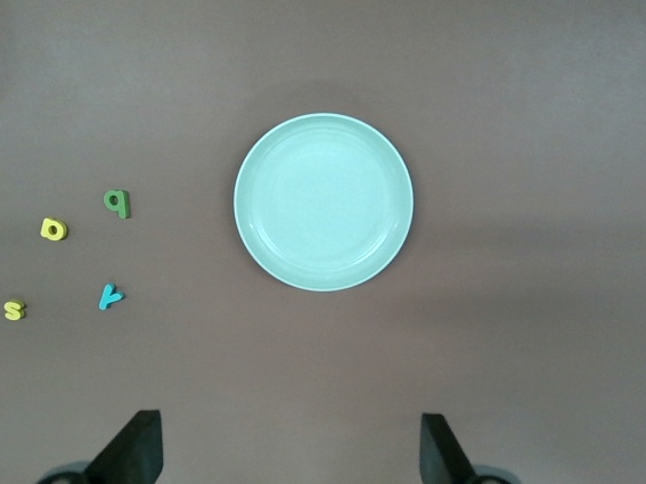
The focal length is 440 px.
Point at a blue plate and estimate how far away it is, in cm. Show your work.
Position in the image: (325, 187)
Edges: (235, 202), (413, 202)
Apparent size = 413 - 235 = 178 px
Physical size ≈ 19.7 cm
Depth = focal length × physical size / apparent size = 440 × 19.7 / 178 = 48.7 cm
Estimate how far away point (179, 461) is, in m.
0.614
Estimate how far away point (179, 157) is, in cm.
49.9
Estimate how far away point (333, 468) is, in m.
0.613
